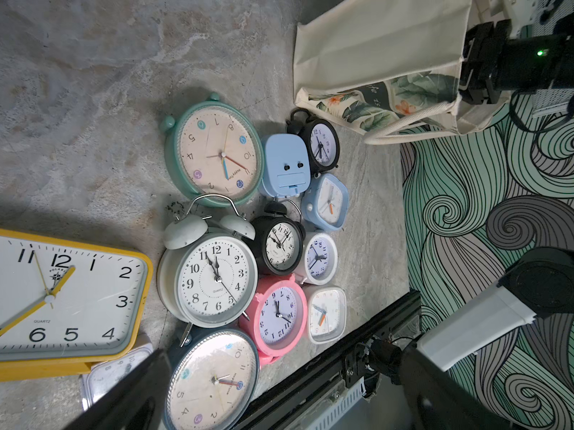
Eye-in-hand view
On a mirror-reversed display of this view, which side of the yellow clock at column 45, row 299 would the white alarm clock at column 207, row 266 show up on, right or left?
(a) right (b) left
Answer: b
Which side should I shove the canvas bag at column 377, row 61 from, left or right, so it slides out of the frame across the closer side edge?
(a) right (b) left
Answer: b
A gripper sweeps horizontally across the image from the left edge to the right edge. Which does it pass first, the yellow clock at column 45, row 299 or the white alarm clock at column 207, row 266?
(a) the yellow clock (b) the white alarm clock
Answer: a
